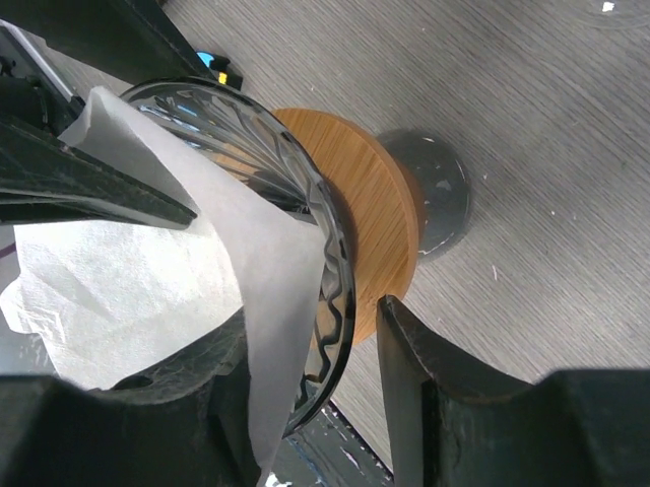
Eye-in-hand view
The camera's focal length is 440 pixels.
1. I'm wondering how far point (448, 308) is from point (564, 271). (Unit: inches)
3.0
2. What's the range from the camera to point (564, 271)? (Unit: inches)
10.2
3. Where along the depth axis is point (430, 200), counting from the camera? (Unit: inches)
11.3
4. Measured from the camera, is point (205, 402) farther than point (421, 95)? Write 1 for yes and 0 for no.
0
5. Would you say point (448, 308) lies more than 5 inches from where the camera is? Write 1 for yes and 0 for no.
1
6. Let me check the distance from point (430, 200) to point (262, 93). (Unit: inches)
6.0
